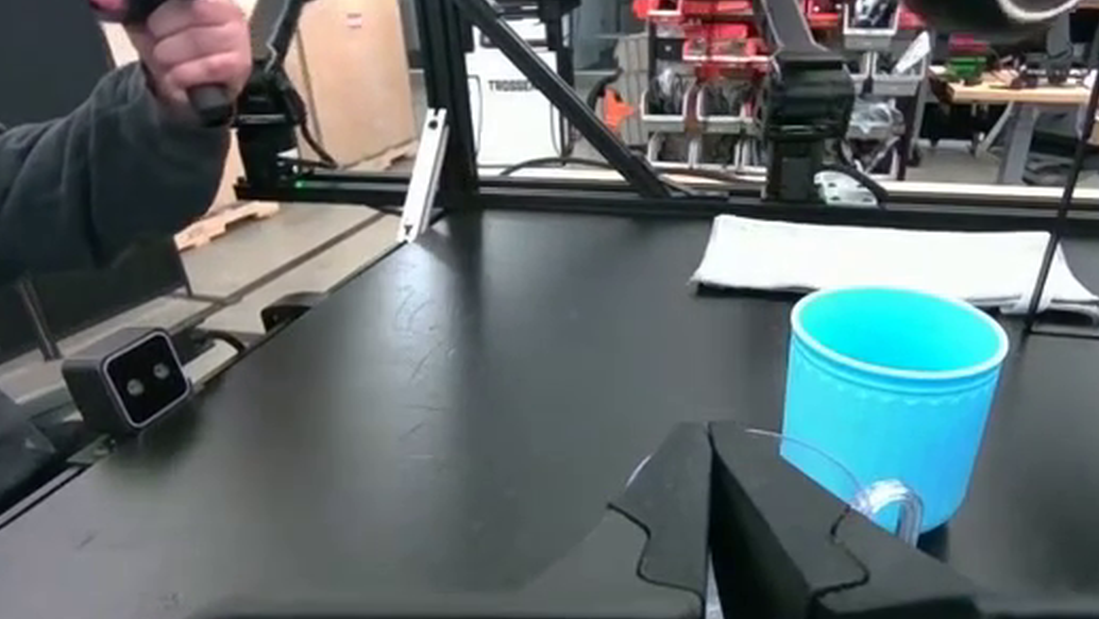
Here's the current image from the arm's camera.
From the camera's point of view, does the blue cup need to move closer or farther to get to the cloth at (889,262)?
Farther

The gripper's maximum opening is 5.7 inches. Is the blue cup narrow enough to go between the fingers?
Yes

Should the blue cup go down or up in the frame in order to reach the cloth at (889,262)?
Up

